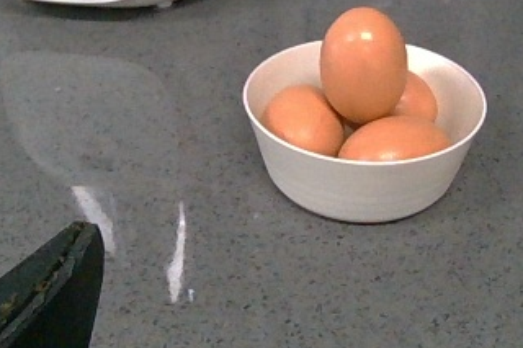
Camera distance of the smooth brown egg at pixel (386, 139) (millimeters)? Its depth is about 295mm.
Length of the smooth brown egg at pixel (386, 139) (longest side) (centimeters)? Around 4.7cm, longest side.
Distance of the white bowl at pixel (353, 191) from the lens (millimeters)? Estimated at 287mm.
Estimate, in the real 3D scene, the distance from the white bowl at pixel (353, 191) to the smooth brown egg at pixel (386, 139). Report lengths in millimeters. Around 28mm, point to point.
